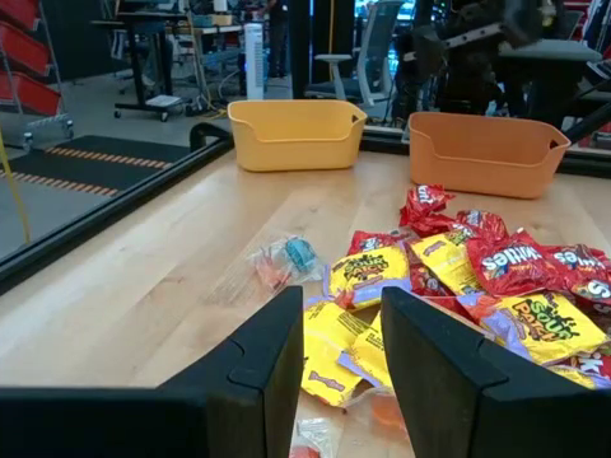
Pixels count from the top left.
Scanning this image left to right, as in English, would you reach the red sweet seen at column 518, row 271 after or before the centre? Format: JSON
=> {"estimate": "after"}
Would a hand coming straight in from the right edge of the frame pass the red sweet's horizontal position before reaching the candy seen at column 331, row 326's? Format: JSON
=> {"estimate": "yes"}
